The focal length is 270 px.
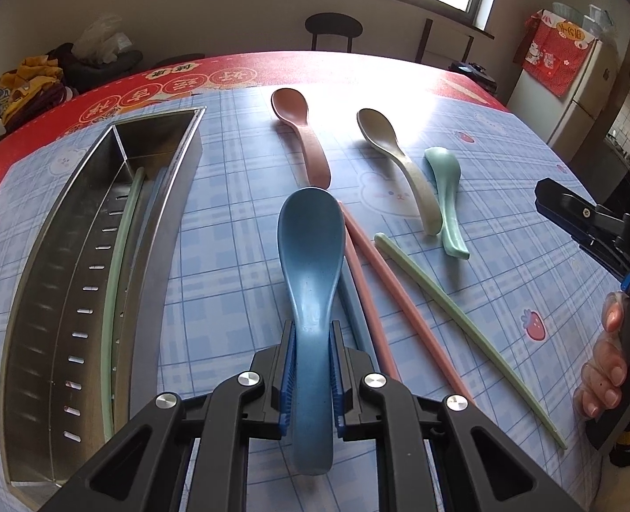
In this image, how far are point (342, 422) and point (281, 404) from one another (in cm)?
1.9

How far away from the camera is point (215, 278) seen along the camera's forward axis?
0.147m

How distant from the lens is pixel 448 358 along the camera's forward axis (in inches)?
5.31

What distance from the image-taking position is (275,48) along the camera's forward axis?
3.042 feet

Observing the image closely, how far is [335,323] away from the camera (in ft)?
0.388

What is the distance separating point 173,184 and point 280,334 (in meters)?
0.101

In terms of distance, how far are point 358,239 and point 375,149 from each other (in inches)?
4.63

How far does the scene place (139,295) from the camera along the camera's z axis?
95mm

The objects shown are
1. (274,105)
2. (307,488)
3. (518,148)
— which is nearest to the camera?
(307,488)

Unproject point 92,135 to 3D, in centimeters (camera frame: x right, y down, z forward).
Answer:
(-27.5, -15.1, 22.6)

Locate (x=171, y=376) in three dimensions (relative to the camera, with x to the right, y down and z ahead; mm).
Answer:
(-72, 60, 113)

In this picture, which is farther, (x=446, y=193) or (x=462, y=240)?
(x=446, y=193)

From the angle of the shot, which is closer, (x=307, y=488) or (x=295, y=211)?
(x=307, y=488)

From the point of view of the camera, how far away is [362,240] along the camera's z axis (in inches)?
6.53

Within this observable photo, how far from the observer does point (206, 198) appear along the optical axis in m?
0.180

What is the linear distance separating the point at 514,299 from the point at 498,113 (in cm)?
46.7

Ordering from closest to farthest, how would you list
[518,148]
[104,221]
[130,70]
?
1. [104,221]
2. [518,148]
3. [130,70]

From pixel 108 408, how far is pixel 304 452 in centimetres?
10.5

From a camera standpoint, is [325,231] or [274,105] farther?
[274,105]

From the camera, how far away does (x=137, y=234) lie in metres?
0.156

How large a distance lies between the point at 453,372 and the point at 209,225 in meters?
0.173

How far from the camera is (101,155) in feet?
0.518

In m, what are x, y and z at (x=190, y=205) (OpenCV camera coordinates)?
(-0.087, -0.036, 0.175)
